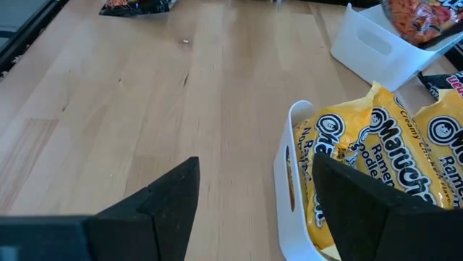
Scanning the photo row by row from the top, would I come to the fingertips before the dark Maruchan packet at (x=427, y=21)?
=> no
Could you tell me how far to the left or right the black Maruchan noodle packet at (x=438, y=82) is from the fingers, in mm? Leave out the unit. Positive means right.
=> 309
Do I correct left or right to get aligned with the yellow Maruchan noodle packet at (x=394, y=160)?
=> right
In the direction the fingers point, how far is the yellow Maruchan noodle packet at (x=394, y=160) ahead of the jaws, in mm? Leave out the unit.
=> 62
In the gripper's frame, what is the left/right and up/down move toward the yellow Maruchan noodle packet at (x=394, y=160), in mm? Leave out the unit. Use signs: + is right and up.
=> 112, -28
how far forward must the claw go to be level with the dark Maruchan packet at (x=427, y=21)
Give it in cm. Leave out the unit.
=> 25.0
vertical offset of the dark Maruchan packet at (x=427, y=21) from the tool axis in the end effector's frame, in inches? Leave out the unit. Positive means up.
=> 3.2
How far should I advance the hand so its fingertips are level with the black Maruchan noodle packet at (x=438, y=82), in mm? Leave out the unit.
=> 270
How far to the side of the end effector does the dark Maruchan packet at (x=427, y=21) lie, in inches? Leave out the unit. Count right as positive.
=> 9.9
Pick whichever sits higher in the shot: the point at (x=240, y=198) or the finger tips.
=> the finger tips
